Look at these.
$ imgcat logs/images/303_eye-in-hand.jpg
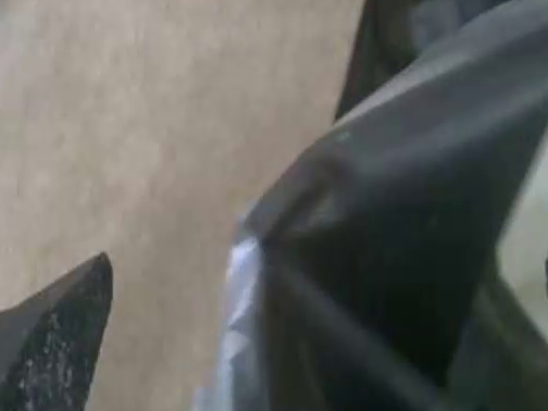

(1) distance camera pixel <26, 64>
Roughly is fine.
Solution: Close to 0.77 m.
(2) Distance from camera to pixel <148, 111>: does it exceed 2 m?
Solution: no
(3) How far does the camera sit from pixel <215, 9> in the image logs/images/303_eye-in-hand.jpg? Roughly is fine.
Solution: Approximately 0.73 m.
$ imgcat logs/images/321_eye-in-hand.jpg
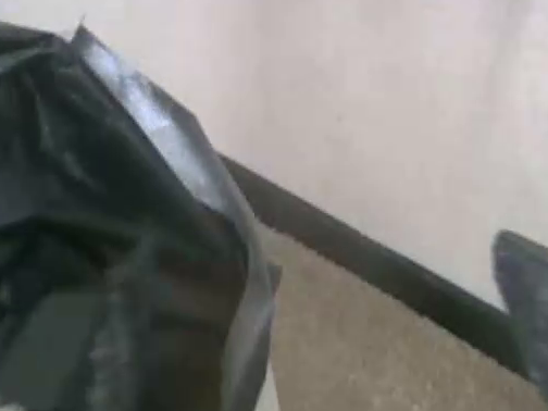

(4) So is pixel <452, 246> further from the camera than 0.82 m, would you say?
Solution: no
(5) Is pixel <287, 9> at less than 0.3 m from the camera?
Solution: no
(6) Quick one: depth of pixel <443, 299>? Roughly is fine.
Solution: Estimated at 0.59 m.
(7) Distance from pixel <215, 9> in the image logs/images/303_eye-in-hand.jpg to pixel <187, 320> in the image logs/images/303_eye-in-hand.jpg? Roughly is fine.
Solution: 0.33 m
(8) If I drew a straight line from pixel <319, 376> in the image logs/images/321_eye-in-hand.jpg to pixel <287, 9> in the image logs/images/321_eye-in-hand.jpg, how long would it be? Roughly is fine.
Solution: approx 0.30 m
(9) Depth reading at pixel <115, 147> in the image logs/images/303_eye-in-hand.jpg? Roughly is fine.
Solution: Roughly 0.67 m from the viewpoint.
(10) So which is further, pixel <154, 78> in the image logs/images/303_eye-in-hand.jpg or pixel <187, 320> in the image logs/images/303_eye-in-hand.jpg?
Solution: Looks like pixel <154, 78> in the image logs/images/303_eye-in-hand.jpg.
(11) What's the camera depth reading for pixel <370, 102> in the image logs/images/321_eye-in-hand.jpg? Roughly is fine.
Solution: Looks like 0.51 m.
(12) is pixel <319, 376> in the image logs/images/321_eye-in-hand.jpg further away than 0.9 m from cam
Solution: no
